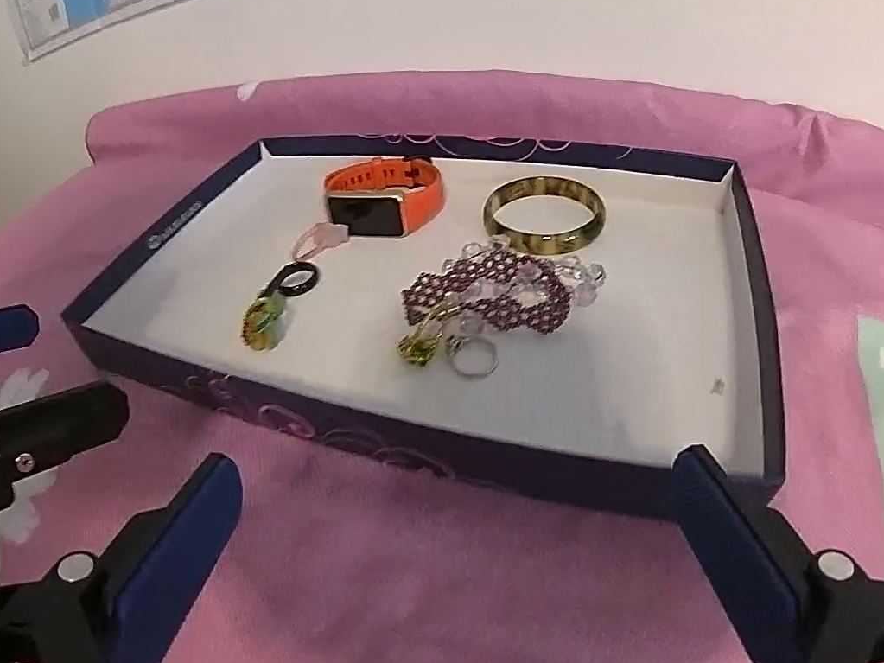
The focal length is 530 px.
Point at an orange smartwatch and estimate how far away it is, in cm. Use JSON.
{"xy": [385, 196], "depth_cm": 25.6}
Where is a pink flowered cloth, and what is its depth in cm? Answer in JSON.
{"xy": [399, 653], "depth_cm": 12.3}
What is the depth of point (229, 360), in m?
0.22
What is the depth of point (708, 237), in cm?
24.3
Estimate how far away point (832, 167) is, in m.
0.27
